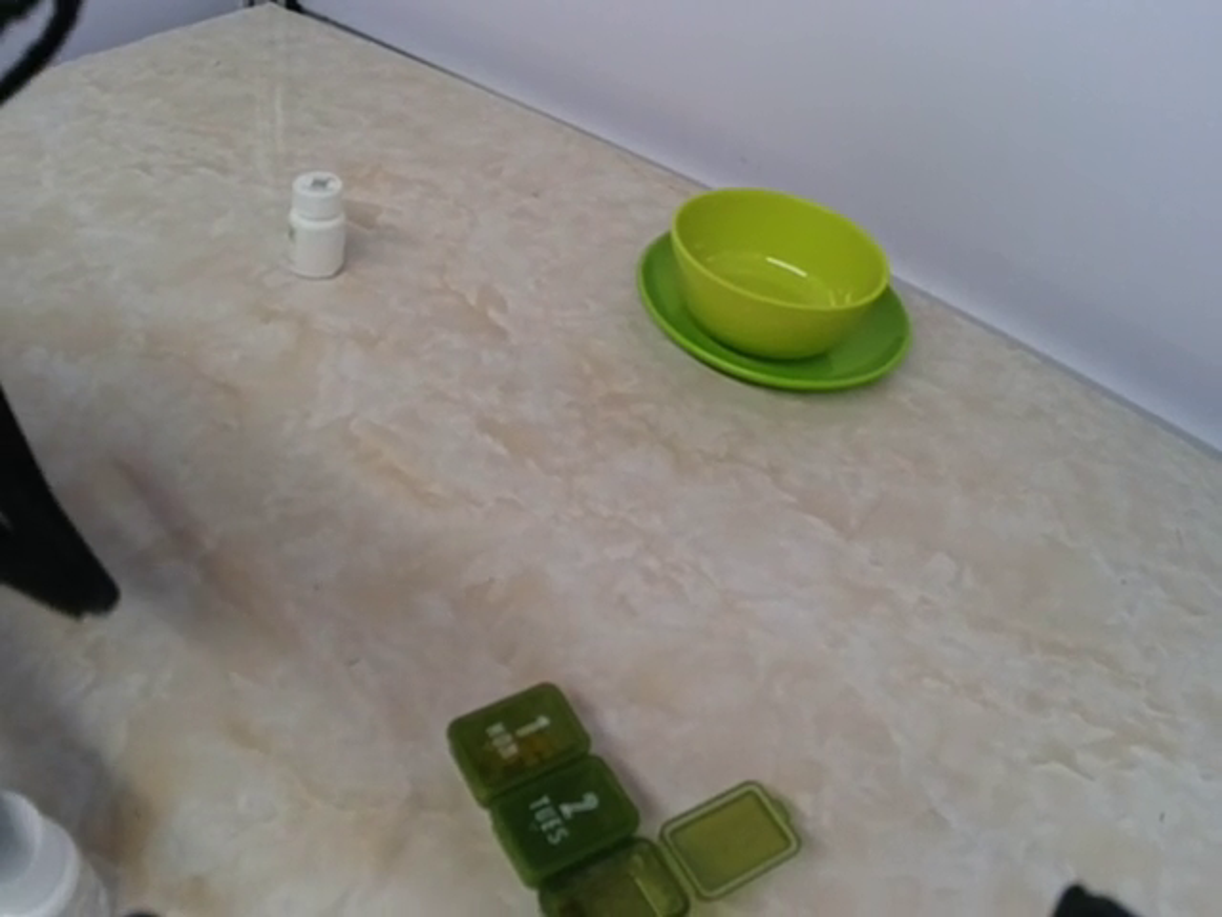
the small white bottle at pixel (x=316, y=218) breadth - 0.028 meters
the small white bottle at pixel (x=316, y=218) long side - 0.054 meters
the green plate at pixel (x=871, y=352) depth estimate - 0.501 meters
